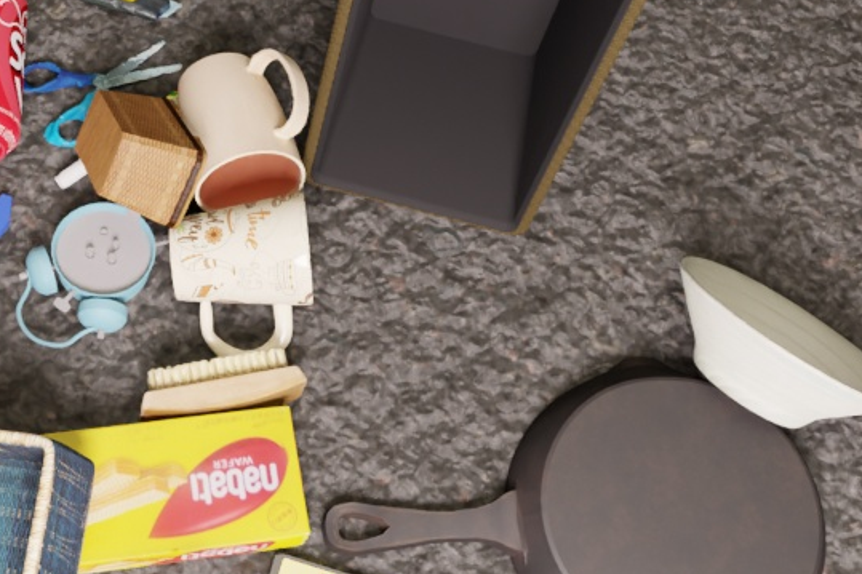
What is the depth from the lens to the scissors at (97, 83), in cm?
113.5
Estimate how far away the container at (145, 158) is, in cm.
104.6
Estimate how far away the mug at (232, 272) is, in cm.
105.5
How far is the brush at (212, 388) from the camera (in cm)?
102.5
